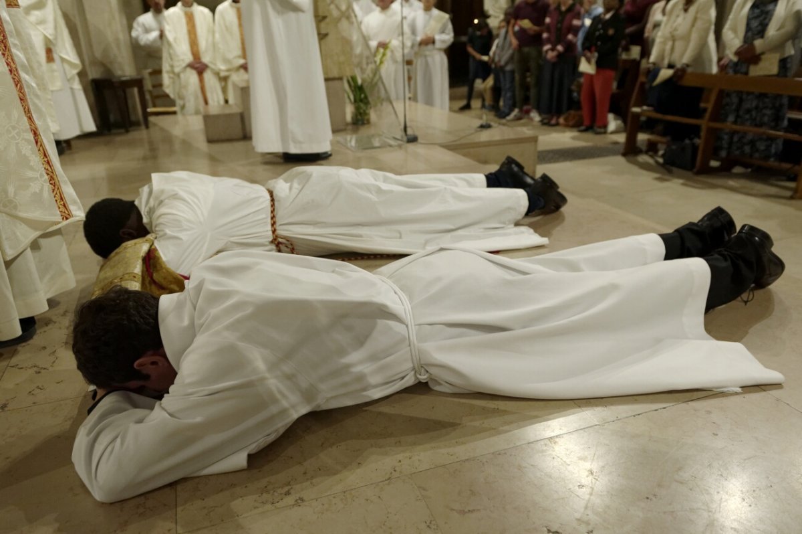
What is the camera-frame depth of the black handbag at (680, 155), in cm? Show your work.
Edges: (662, 155), (697, 155)
True span parallel to the image plane ≈ 33.0 cm
Span in pixels = 697 − 662 = 35 px
Focal length ≈ 620 px
Distance from the camera = focal length × true span ÷ span in pixels = 620 × 33.0 ÷ 35 = 584.6 cm
